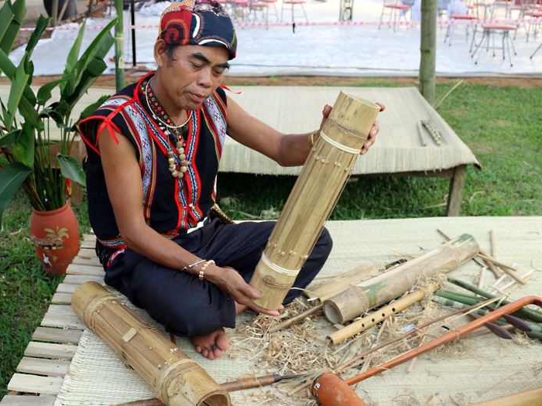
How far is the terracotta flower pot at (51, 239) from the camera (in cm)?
294.3
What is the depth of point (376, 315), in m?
2.205
